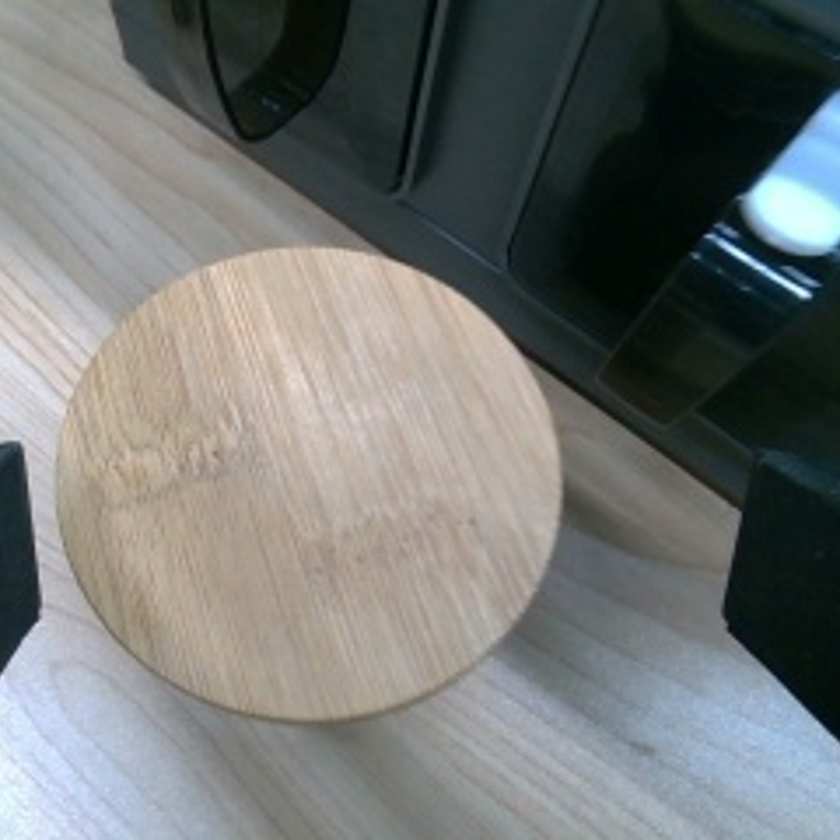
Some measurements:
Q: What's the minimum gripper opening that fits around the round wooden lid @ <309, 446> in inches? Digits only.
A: 3.0
